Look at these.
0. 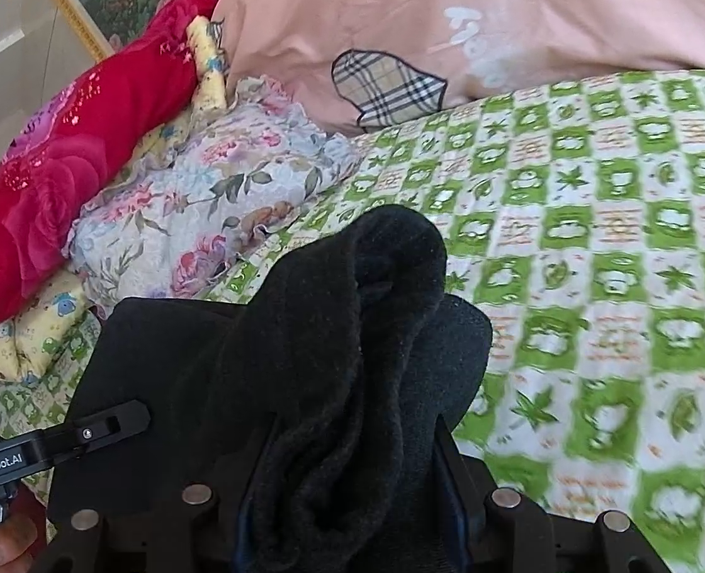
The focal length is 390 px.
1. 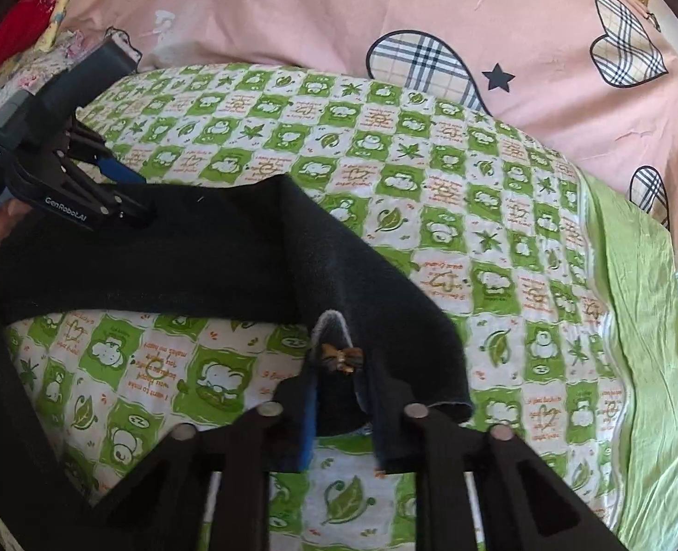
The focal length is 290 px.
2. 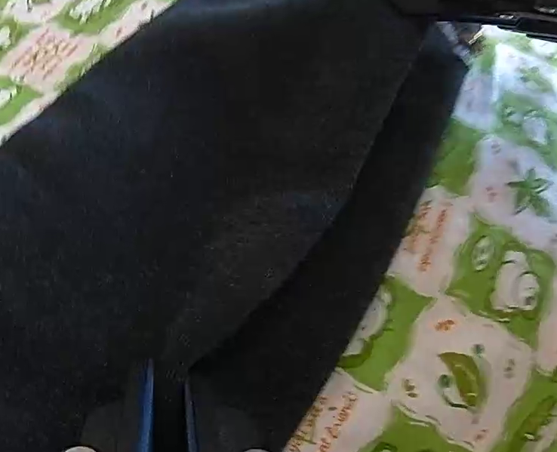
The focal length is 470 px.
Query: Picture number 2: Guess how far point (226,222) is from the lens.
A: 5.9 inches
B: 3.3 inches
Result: A
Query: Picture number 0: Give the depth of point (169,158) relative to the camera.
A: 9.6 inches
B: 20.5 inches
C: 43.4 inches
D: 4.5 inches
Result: B
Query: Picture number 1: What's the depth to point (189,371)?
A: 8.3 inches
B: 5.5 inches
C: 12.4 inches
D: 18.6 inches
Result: B
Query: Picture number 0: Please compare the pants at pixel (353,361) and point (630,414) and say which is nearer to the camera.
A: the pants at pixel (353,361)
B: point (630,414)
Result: A
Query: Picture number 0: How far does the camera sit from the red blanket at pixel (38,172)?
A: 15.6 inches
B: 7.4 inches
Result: A
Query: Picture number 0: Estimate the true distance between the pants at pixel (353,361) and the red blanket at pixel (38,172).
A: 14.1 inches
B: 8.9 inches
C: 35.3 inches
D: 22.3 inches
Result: D
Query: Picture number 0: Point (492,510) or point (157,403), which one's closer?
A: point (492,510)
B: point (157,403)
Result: A
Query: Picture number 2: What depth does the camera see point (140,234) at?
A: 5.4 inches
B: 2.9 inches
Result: A
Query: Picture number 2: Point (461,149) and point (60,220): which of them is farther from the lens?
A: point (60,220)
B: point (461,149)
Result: B
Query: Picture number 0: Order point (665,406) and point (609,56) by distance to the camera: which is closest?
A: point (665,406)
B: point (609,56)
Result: A
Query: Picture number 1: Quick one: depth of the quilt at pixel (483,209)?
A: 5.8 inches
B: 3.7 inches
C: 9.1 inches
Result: C
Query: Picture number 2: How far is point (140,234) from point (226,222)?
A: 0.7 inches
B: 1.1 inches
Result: B
